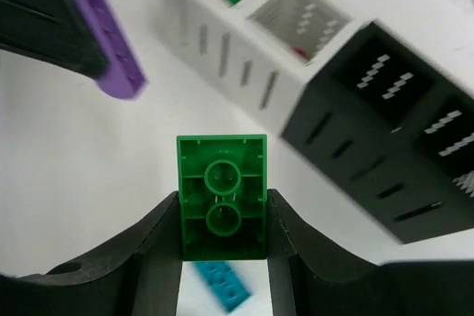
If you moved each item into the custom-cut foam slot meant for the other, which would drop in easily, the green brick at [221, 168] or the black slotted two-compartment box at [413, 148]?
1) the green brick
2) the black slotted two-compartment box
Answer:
1
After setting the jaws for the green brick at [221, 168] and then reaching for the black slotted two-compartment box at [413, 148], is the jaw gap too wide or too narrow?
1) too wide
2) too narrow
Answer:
2
